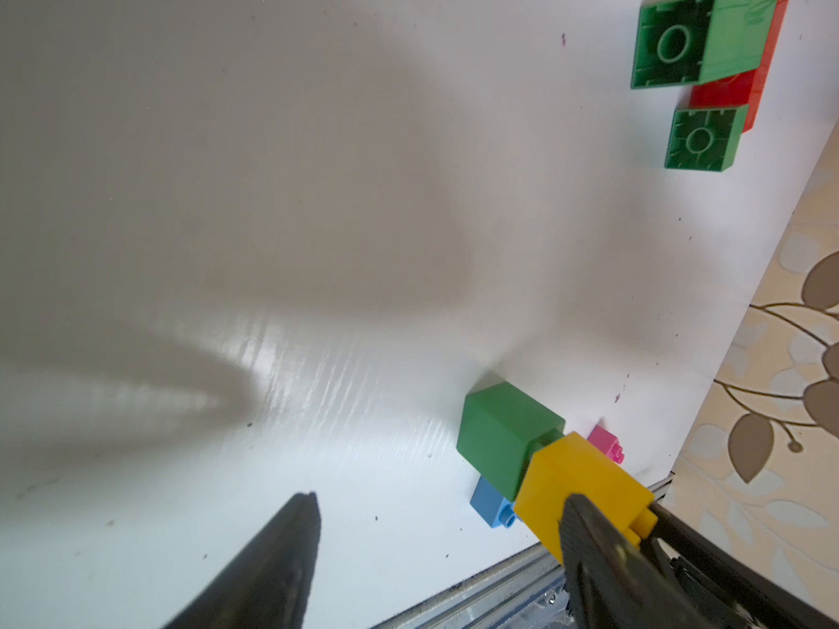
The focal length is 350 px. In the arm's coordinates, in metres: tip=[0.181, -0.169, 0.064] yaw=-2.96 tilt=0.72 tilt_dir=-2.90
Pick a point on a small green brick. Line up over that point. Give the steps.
Small green brick: pixel (702, 40)
Going straight down, the gripper lands at: (350, 413)
Gap right in the image ≈ 0.166 m
Gap up in the image ≈ 0.123 m
Image right, in the arm's axes = (cos(yaw), sin(yaw)) = (cos(-2.96), sin(-2.96)) = (-0.984, -0.181)
Image up, in the arm's axes = (-sin(yaw), cos(yaw)) = (0.181, -0.984)
Move = gap right · image right + gap up · image up = 0.166 · (-0.984, -0.181) + 0.123 · (0.181, -0.984) = (-0.141, -0.151) m
New position = tip + move = (0.181, -0.169) + (-0.141, -0.151) = (0.040, -0.320) m
Distance to move = √((-0.141)² + (-0.151)²) = 0.207 m
Lined up before moving (within 0.02 m)? 0.207 ≥ 0.02, so no
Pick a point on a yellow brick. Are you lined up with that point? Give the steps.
Yellow brick: pixel (569, 468)
Going straight down, the gripper lands at: (350, 413)
Gap right in the image ≈ 0.067 m
Gap up in the image ≈ -0.030 m
Image right, in the arm's axes = (cos(yaw), sin(yaw)) = (cos(-2.96), sin(-2.96)) = (-0.984, -0.181)
Image up, in the arm's axes = (-sin(yaw), cos(yaw)) = (0.181, -0.984)
Move = gap right · image right + gap up · image up = 0.067 · (-0.984, -0.181) + (-0.030) · (0.181, -0.984) = (-0.071, 0.017) m
New position = tip + move = (0.181, -0.169) + (-0.071, 0.017) = (0.110, -0.152) m
Distance to move = √((-0.071)² + 0.017²) = 0.073 m
Lined up (within 0.02 m)? 0.073 ≥ 0.02, so no
